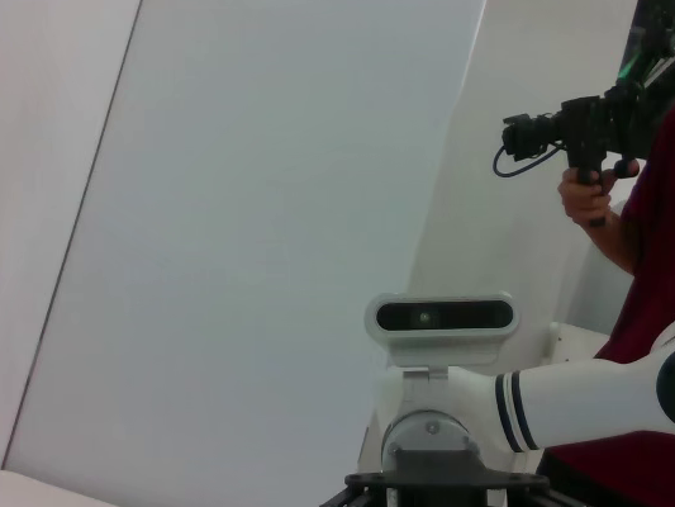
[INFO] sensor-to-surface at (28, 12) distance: 75 centimeters
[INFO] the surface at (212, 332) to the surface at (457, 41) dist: 46 centimeters
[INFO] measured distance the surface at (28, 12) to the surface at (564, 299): 162 centimeters
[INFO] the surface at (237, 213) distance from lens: 92 centimeters
